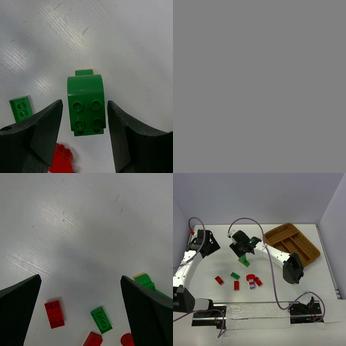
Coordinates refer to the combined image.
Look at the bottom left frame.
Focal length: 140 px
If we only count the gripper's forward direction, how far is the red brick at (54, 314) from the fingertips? ~2.4 cm
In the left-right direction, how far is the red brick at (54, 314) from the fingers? 6.3 cm to the left
